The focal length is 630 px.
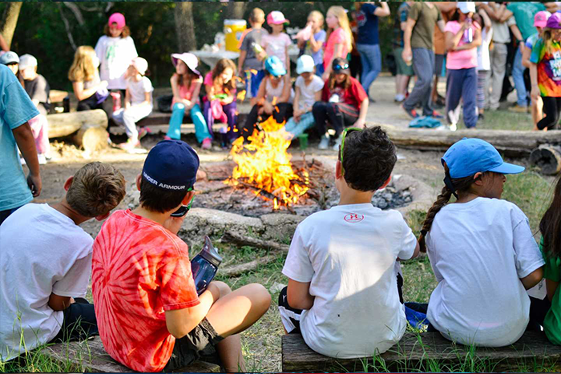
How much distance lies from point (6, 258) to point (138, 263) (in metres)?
0.79

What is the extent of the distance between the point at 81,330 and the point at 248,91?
8.82 metres

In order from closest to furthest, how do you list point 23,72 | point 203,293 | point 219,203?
point 203,293 < point 219,203 < point 23,72

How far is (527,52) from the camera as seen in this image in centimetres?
882

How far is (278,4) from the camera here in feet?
45.0

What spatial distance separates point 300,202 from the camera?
19.1ft

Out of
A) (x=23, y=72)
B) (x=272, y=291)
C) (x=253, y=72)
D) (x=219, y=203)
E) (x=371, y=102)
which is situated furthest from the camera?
(x=371, y=102)

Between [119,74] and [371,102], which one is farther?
[371,102]

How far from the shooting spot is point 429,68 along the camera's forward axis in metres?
10.2

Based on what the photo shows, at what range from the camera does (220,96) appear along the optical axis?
900 centimetres

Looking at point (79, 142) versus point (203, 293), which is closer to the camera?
point (203, 293)

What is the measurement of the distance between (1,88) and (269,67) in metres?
5.52

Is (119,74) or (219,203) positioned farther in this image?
(119,74)

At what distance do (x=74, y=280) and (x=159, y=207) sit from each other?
0.64 metres

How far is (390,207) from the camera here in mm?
5672

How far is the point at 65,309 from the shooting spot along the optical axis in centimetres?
298

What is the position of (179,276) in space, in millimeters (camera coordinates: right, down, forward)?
(-383, 342, 2381)

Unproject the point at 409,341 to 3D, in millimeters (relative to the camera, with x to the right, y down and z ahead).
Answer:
(581, 699, 2824)

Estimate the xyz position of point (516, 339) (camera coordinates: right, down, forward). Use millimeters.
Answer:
(1059, 687, 2805)

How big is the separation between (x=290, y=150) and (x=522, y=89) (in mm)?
5085

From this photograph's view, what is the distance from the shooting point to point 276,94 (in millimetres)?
8977

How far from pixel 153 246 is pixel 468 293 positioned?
137 cm

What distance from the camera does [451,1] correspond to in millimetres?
9430
